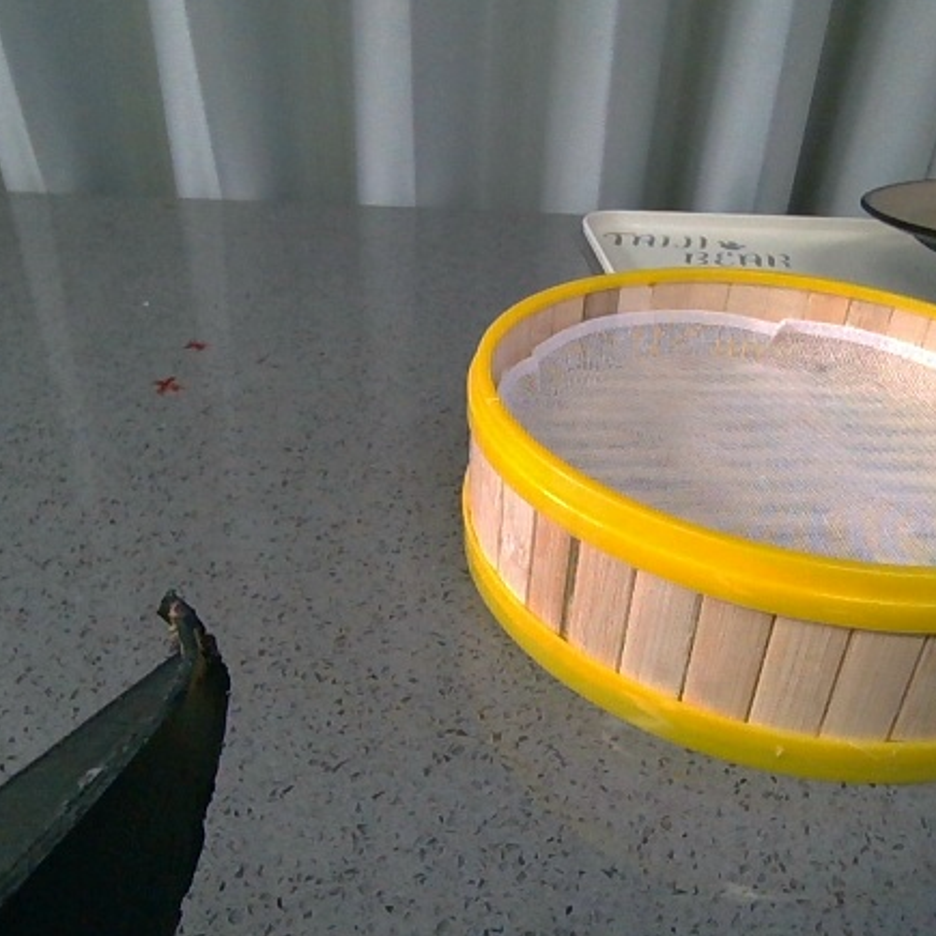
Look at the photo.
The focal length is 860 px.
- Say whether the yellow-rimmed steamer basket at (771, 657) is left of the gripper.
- no
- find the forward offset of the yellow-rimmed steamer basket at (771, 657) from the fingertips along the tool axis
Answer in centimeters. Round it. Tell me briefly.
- Something like 8 cm.
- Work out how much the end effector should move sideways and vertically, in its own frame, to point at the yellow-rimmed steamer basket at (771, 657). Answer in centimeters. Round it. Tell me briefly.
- Go 6 cm right and 7 cm down.
